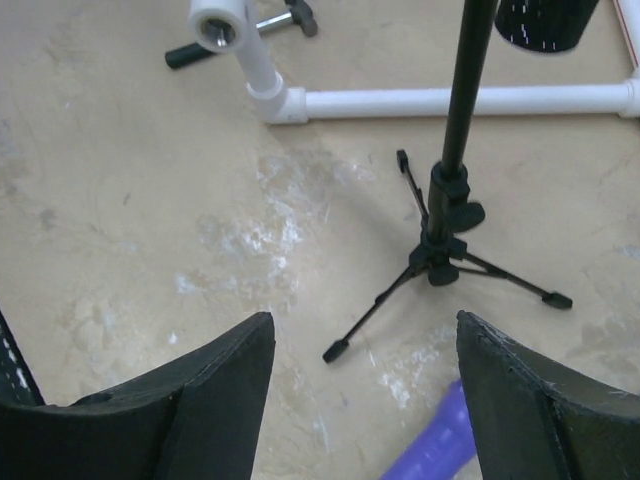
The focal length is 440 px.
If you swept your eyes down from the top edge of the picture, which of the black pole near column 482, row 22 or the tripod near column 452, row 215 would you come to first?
the black pole

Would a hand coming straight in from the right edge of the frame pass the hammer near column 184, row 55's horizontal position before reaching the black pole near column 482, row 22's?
no

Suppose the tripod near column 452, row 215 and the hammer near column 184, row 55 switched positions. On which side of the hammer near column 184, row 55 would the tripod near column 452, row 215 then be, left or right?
left

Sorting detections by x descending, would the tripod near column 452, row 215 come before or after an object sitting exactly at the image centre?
before

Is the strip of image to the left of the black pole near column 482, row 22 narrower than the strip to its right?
no

